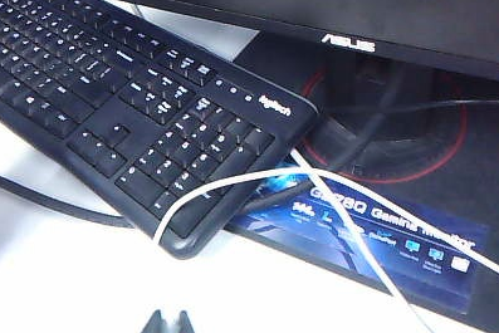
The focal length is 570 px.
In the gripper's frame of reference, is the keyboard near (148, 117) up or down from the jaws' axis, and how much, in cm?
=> 17 down
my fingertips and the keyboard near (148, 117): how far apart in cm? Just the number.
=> 36
